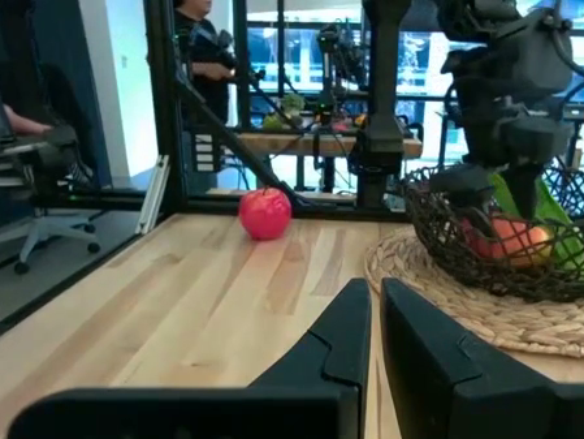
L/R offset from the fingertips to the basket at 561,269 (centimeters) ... 20 to the right
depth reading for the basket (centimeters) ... 42
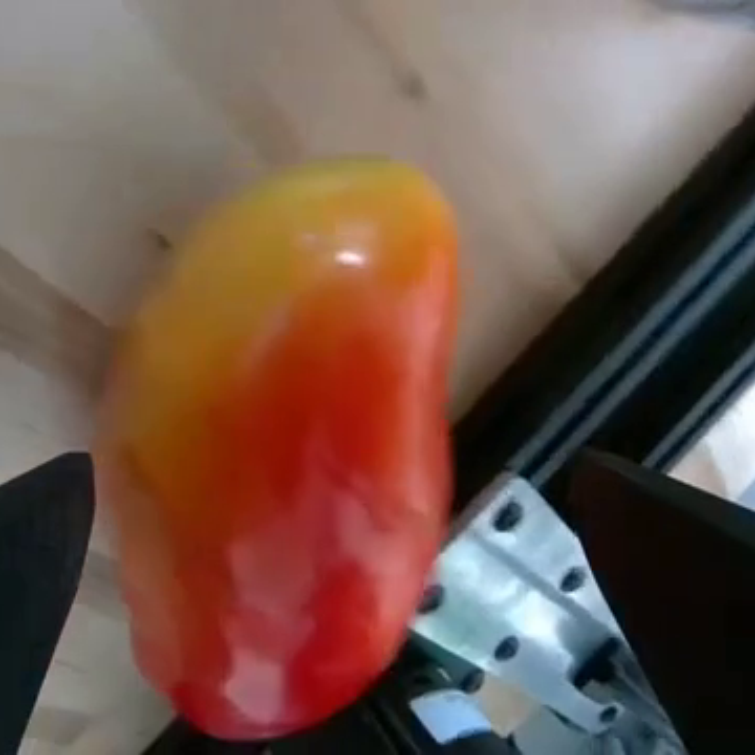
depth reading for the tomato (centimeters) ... 10
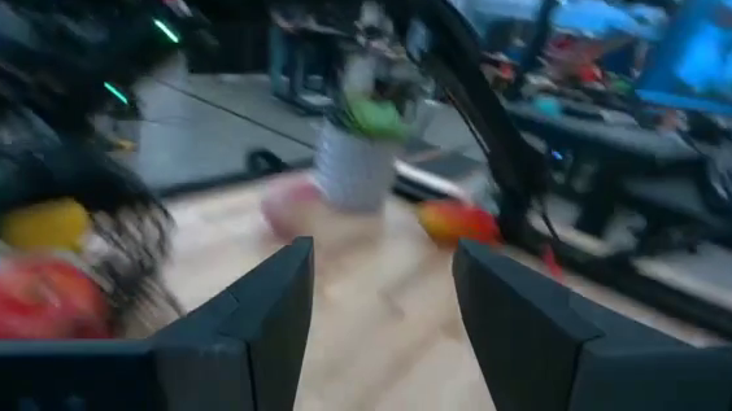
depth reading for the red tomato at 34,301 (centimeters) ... 24
